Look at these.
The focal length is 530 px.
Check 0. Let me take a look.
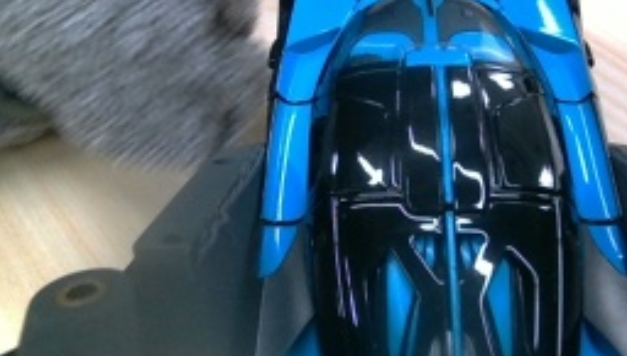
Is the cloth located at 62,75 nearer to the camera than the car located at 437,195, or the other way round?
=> car
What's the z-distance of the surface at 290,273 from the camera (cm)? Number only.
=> 7.5
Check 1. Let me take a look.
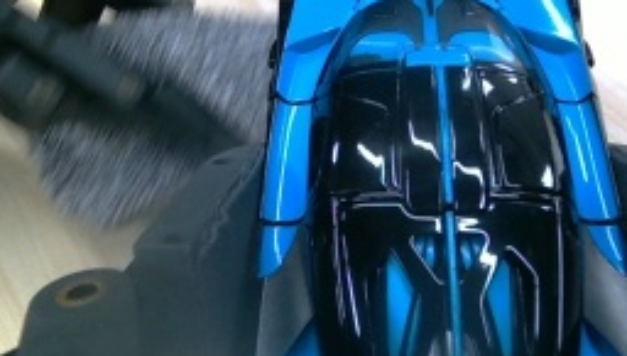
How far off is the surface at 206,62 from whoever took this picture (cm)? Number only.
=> 17.2
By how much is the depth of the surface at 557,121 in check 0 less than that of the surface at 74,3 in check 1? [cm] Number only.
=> 11.3
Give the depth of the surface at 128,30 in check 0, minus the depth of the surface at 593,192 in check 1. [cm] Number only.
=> 5.9
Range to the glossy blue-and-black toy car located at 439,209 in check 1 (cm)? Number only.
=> 7.1
